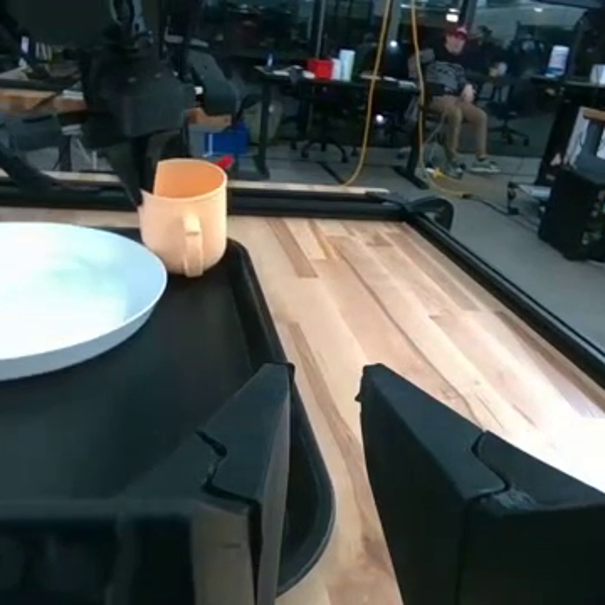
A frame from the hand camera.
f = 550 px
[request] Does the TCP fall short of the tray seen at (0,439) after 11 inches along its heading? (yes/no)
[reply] No
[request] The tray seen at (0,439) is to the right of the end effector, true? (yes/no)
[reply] No
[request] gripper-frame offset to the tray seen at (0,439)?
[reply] 6.9 inches left, then 5.0 inches down, then 6.7 inches forward
